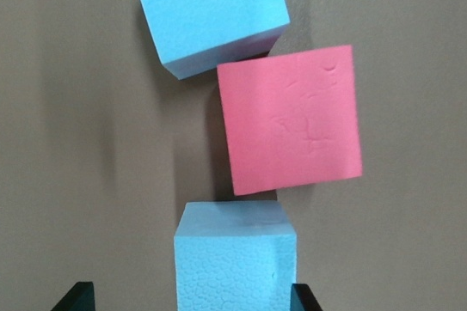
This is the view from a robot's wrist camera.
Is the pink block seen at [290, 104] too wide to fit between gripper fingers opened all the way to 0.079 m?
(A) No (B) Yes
A
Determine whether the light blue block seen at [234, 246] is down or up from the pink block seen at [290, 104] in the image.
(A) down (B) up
A
